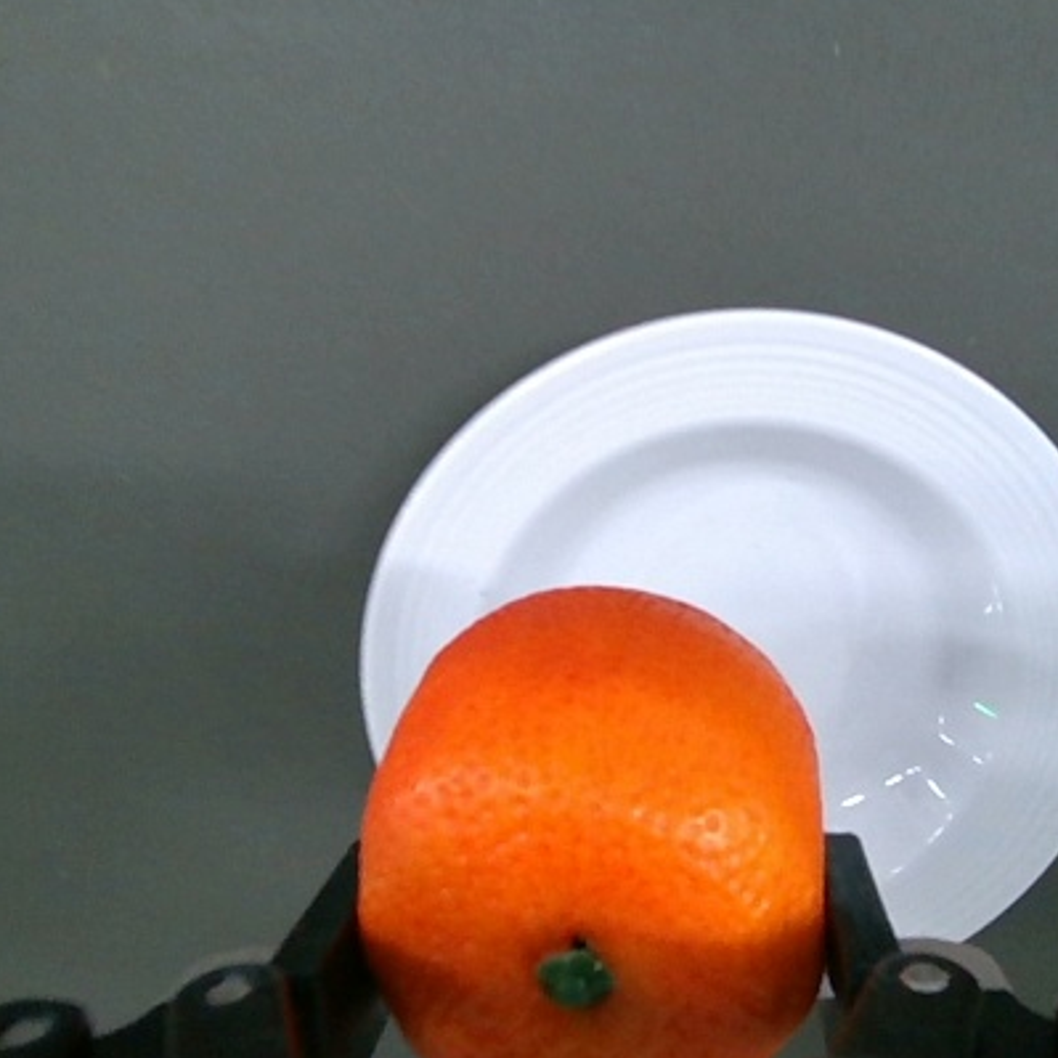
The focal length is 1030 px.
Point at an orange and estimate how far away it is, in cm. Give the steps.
Pixel: (592, 833)
Endpoints: (361, 856), (820, 856)
Span in the image = 820 − 361 = 459 px
Actual span ≈ 5.9 cm
Depth = focal length × actual span ÷ span in the image = 1030 × 5.9 ÷ 459 = 13.2 cm
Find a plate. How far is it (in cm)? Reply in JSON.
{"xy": [791, 473], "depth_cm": 29.7}
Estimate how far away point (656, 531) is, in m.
0.303
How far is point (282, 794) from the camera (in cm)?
34.4
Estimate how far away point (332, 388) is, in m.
0.304
